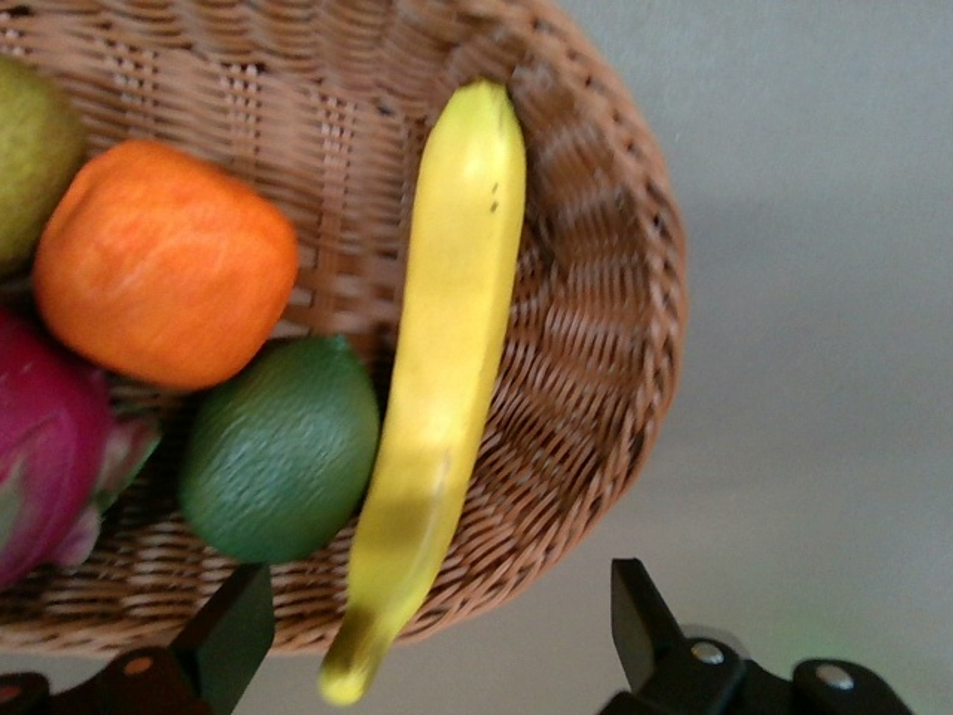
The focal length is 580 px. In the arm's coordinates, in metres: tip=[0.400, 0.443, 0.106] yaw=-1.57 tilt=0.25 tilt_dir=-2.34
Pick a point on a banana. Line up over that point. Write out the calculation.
Banana: pixel (471, 179)
Spot straight below the gripper: (426, 494)
Offset right in the image ≈ 0.018 m
Offset up in the image ≈ 0.106 m
Image right, in the arm's axes = (cos(yaw), sin(yaw)) = (cos(-1.57), sin(-1.57)) = (0.001, -1.000)
Image up, in the arm's axes = (-sin(yaw), cos(yaw)) = (1.000, 0.001)
Move = offset right * image right + offset up * image up = 0.018 * (0.001, -1.000) + 0.106 * (1.000, 0.001) = (0.106, -0.018) m
Goal = tip + move = (0.400, 0.443) + (0.106, -0.018) = (0.506, 0.425) m
Distance to move = sqrt(0.106^2 + (-0.018)^2) = 0.108 m
Lined up already (within 0.02 m)? 0.108 >= 0.02, so no
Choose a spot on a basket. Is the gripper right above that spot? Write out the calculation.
Basket: pixel (313, 97)
Spot straight below the gripper: (426, 494)
Offset right in the image ≈ -0.030 m
Offset up in the image ≈ 0.136 m
Image right, in the arm's axes = (cos(yaw), sin(yaw)) = (cos(-1.57), sin(-1.57)) = (0.001, -1.000)
Image up, in the arm's axes = (-sin(yaw), cos(yaw)) = (1.000, 0.001)
Move = offset right * image right + offset up * image up = -0.030 * (0.001, -1.000) + 0.136 * (1.000, 0.001) = (0.136, 0.030) m
Goal = tip + move = (0.400, 0.443) + (0.136, 0.030) = (0.536, 0.473) m
Distance to move = sqrt(0.136^2 + 0.030^2) = 0.139 m
Lined up (within 0.02 m)? 0.139 >= 0.02, so no
